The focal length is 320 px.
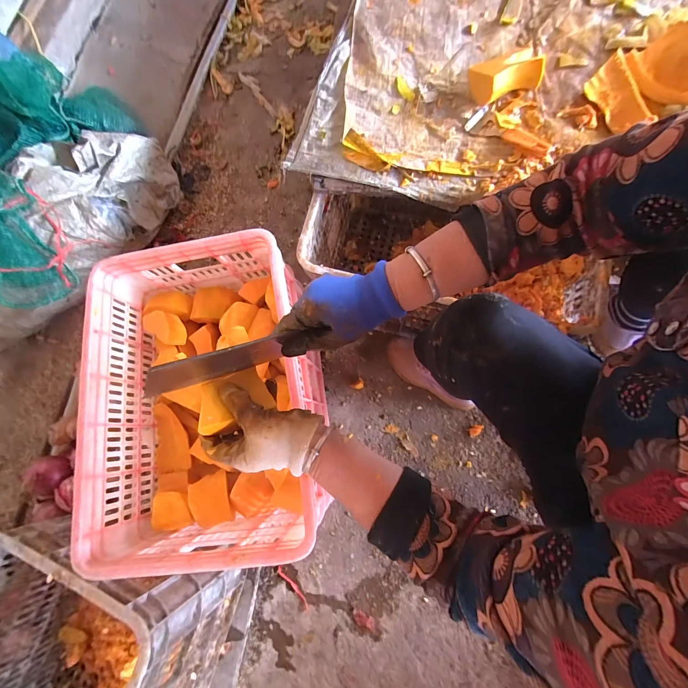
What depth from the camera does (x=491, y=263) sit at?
11.77 inches

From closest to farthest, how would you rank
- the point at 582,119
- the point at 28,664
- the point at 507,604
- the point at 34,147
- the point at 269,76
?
the point at 507,604 < the point at 582,119 < the point at 28,664 < the point at 34,147 < the point at 269,76

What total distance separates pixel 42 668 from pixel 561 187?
3.947 ft

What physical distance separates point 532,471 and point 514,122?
0.584 m

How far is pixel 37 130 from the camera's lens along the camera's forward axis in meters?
0.809

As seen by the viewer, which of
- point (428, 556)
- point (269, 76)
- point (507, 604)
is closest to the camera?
point (507, 604)

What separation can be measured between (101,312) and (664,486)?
74.7 cm

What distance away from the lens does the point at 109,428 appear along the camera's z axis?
1.771ft

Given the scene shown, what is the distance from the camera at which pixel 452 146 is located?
57.6cm

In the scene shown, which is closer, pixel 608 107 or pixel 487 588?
pixel 487 588

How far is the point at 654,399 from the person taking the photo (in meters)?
0.219

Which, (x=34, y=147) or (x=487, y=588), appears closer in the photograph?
(x=487, y=588)

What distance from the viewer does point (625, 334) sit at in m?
0.675

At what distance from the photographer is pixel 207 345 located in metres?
0.656

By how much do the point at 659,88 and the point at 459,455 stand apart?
776 millimetres

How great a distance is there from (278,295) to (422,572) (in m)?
0.418

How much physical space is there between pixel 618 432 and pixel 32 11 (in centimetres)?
182.9

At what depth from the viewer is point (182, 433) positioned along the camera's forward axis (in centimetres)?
62.6

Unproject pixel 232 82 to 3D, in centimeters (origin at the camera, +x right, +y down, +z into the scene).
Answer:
(-37.4, -87.3, 105.5)

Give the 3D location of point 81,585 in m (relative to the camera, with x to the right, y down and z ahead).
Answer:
(-0.365, 0.336, 0.439)

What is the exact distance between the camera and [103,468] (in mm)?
511

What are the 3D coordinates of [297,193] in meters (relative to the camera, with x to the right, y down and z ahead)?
(-0.135, -0.434, 0.913)

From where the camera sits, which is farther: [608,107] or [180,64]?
[180,64]
